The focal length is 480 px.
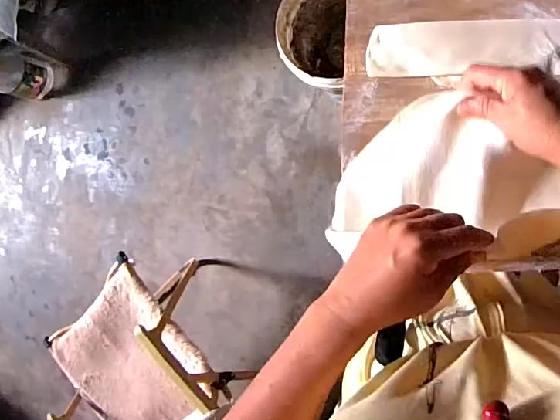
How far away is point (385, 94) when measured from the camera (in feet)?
1.67

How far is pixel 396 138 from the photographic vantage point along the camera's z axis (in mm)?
477

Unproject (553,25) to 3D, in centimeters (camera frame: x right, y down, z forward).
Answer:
(29.9, -20.7, 43.6)

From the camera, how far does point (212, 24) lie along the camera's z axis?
161.7 cm

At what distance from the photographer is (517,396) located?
25.3cm

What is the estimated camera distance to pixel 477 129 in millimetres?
435

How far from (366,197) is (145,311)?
887mm

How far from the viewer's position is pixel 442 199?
47.4cm

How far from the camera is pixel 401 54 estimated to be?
0.50 meters

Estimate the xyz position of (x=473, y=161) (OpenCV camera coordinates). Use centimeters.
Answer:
(19.5, -4.8, 44.9)

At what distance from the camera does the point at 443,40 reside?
18.92 inches

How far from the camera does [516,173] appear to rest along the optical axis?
1.456ft

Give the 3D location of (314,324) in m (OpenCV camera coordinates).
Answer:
(0.024, 0.091, 0.373)
